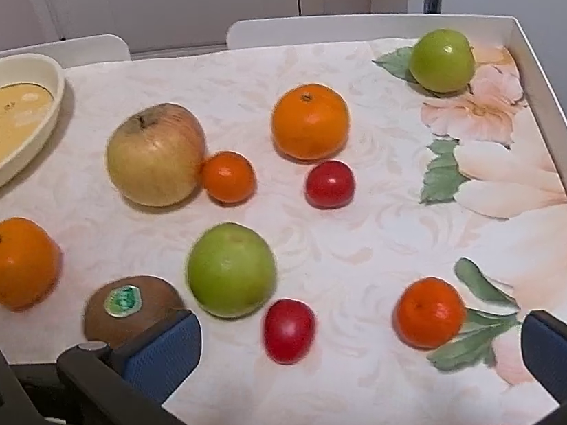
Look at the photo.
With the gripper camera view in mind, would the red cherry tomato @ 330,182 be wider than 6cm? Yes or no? No.
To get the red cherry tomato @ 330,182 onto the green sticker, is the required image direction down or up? down
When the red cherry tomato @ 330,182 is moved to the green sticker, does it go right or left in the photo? left
